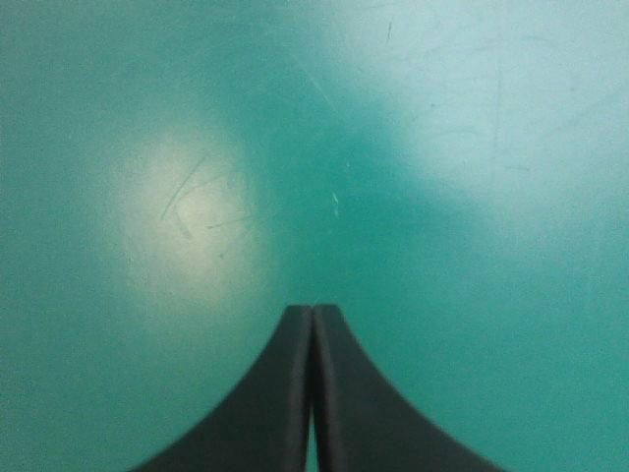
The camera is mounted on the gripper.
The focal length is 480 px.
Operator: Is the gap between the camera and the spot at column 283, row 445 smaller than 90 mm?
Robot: yes
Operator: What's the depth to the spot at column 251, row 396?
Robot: about 77 mm
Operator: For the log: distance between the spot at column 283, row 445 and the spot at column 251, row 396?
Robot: about 15 mm
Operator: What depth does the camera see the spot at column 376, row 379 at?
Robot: about 83 mm
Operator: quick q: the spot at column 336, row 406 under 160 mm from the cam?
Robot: yes
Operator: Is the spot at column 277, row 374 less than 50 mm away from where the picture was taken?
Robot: no
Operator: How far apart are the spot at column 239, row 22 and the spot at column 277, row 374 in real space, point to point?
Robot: about 144 mm
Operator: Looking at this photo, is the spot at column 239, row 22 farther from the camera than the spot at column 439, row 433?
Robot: yes
